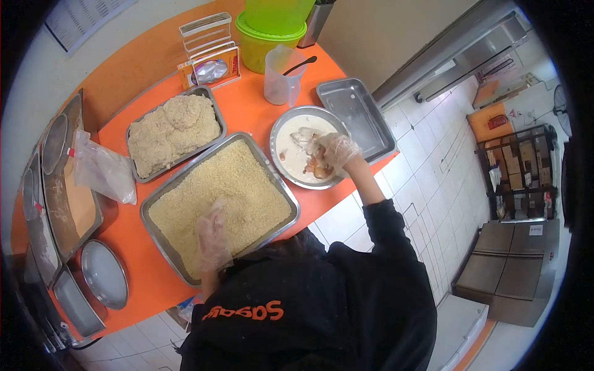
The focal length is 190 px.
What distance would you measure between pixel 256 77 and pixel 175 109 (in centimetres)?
28.3

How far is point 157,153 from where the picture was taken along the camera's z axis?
405 millimetres

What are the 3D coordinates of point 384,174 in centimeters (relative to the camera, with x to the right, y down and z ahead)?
(89.0, -8.9, 156.6)

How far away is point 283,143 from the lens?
50.4 cm

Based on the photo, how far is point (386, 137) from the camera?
594 mm

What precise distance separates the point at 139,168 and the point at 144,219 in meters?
0.14

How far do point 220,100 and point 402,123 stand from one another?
1.88 m

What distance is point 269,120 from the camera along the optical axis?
55.9 centimetres

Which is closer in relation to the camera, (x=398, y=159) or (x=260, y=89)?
(x=260, y=89)

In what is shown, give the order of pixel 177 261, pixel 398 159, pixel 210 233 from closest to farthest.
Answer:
pixel 210 233 < pixel 177 261 < pixel 398 159

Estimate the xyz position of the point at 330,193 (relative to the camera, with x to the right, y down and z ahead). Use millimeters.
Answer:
(132, 27, 557)

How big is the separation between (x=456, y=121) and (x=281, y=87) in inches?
132.89

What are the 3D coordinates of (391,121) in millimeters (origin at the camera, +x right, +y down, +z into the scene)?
(1061, -634, 1632)

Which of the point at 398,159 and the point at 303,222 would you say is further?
the point at 398,159

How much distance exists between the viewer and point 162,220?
0.44m

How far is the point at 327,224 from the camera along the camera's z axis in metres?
1.44

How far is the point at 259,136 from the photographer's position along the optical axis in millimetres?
557

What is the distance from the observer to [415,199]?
5.308ft

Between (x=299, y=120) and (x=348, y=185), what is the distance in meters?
0.25

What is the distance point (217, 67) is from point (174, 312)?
30.19 inches

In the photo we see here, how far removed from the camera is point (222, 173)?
1.613 ft

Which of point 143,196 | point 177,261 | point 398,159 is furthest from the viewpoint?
point 398,159
